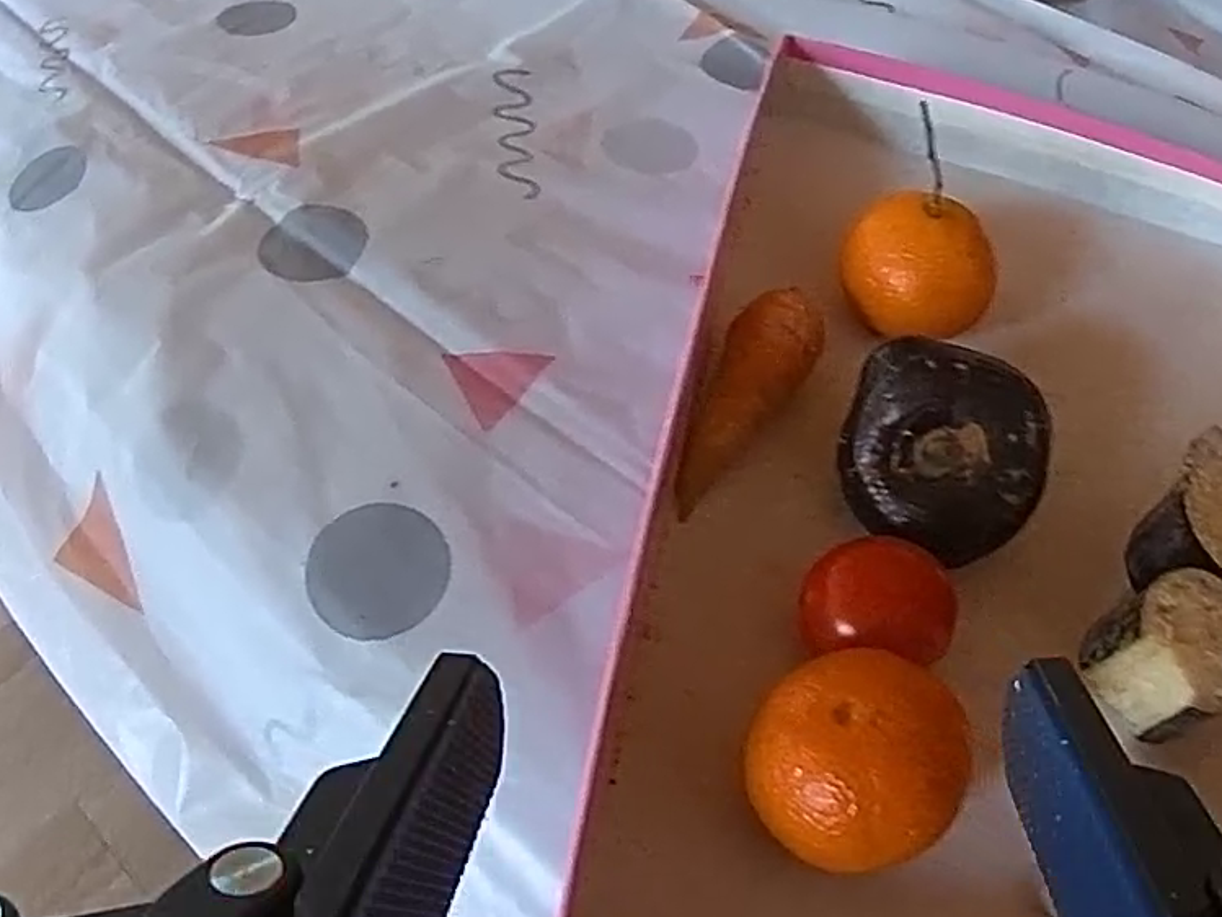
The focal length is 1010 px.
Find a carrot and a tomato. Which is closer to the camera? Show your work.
Carrot: pixel (751, 390), depth: about 22.4 cm
Tomato: pixel (876, 602), depth: about 18.4 cm
Comparison: 18.4 < 22.4
Answer: tomato
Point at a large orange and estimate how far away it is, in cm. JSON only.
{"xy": [857, 761], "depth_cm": 15.0}
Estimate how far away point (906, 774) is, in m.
0.15
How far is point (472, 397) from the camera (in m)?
0.23
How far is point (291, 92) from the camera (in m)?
0.29
